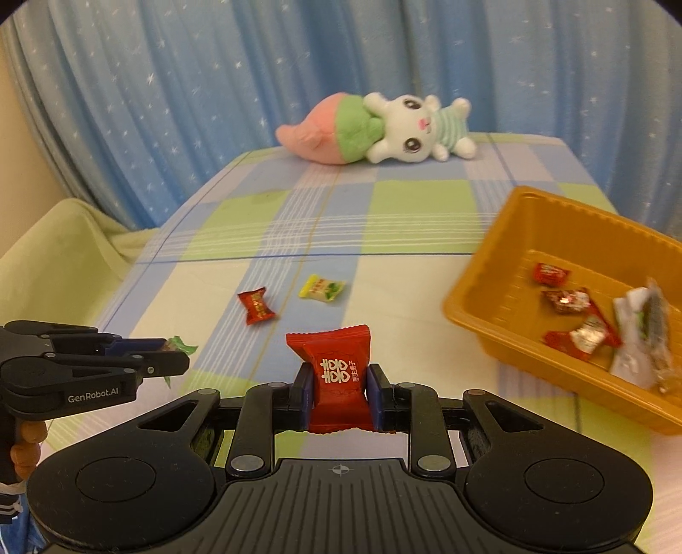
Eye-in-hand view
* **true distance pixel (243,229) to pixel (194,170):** 0.627 m
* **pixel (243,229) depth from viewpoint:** 0.482 m
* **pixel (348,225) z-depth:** 0.423 m
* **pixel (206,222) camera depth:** 0.539 m
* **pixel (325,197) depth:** 0.489 m
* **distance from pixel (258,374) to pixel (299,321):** 0.071 m
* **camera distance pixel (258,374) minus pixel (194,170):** -0.630 m
